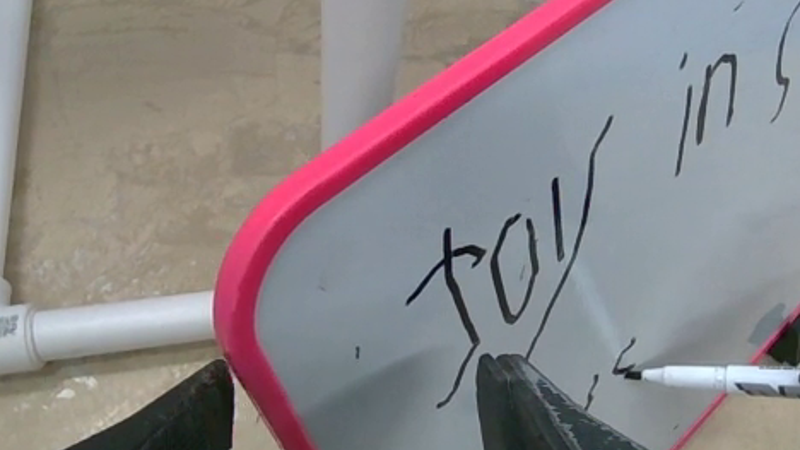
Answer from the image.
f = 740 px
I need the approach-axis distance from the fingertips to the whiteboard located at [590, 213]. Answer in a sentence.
The along-axis distance from the fingertips to the whiteboard located at [590, 213] works out to 1.9 inches.
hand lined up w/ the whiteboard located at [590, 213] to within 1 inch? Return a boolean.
False
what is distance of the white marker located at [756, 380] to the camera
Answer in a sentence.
Relative to the camera, the white marker located at [756, 380] sits at a depth of 9.8 inches.
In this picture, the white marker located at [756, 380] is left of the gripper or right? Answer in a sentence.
The lateral correction needed for the white marker located at [756, 380] is to the right.
